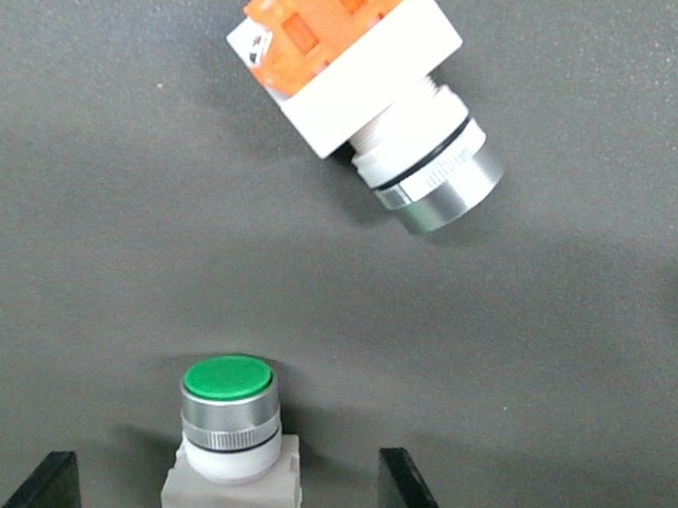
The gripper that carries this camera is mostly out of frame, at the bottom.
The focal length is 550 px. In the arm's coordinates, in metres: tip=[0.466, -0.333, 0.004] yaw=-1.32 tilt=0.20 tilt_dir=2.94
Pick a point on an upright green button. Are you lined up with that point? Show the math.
Upright green button: pixel (231, 474)
Spot straight below the gripper: (230, 489)
Gap right in the picture ≈ 0.003 m
Gap up in the picture ≈ 0.016 m
Picture right, in the arm's axes = (cos(yaw), sin(yaw)) = (cos(-1.32), sin(-1.32)) = (0.248, -0.969)
Picture up, in the arm's axes = (-sin(yaw), cos(yaw)) = (0.969, 0.248)
Move = gap right · picture right + gap up · picture up = 0.003 · (0.248, -0.969) + 0.016 · (0.969, 0.248) = (0.016, 0.001) m
Target = tip + move = (0.466, -0.333) + (0.016, 0.001) = (0.482, -0.332) m
Distance to move = √(0.016² + 0.001²) = 0.016 m
Lined up (within 0.02 m)? 0.016 < 0.02, so yes
